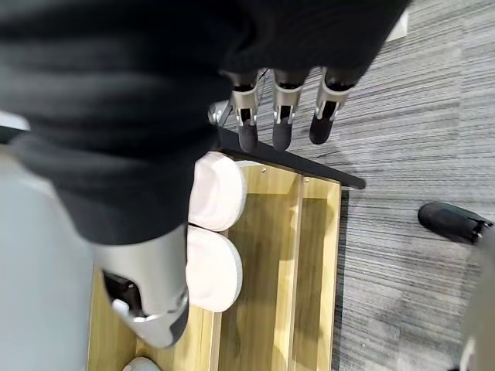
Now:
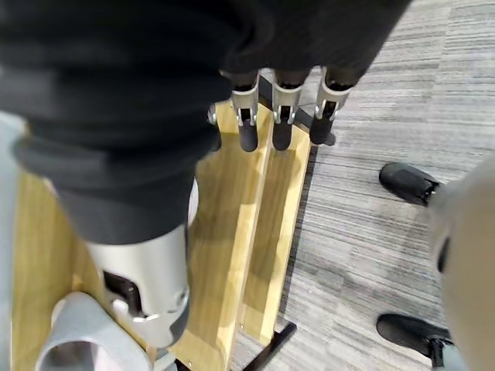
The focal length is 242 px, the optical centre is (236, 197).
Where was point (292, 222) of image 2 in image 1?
[333, 268]
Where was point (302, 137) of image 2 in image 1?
[331, 187]
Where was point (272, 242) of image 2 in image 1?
[315, 293]
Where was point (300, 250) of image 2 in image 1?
[346, 298]
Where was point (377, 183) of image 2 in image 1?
[418, 223]
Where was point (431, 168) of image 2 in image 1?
[473, 204]
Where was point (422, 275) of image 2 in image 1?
hidden
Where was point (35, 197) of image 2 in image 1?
hidden
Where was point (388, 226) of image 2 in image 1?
[439, 268]
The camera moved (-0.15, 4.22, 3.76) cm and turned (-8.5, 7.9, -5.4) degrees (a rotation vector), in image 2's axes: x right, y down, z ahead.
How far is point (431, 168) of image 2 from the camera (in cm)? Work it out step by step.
In image 1: (473, 204)
Lens distortion: small
Without the rotation = (473, 204) rotated by (8.5, -7.9, 5.4) degrees = (415, 188)
Parallax in y = 188 - 168 = 20 px
Pixels from centre = 188 - 197 = -9 px
Depth = (focal length * move down - pixels from centre * move ahead) / parallax = (242 * 4.22 - (-9) * 3.76) / 20 = (1021.24 - (-33.84)) / 20 = 1055.08 / 20 = 52.8 cm
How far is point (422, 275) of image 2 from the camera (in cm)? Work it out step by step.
In image 1: hidden, so can't triangulate
Estimated depth ~ 52.1 cm
